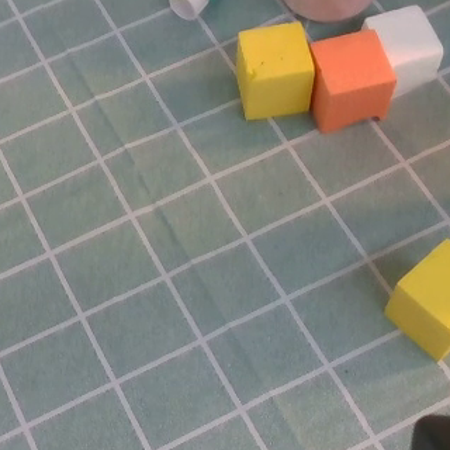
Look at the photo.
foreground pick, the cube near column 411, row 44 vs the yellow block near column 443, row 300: The yellow block
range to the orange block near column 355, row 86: 43.3 cm
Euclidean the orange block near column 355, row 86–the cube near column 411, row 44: 4.7 cm
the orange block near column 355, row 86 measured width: 3.9 cm
